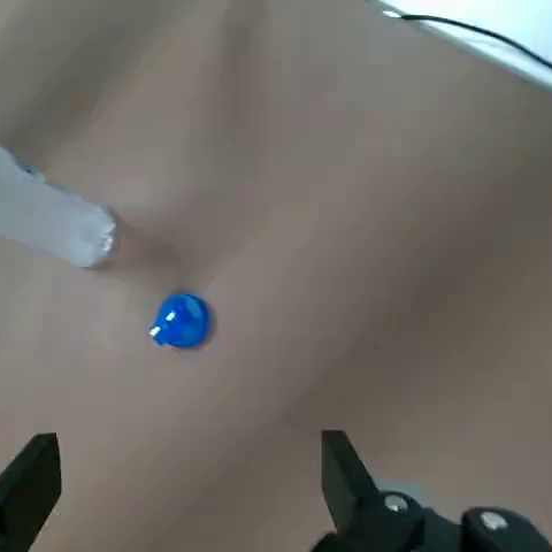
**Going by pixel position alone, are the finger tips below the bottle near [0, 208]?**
Yes.

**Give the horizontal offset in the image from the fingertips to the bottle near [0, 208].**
Roughly 0.209 m left.

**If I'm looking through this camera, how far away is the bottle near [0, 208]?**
I'd say 0.439 m.

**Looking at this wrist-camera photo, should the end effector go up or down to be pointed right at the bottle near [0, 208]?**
Shift up, then it points at the bottle near [0, 208].

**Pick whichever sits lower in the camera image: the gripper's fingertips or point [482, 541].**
Point [482, 541] is lower in the camera image.

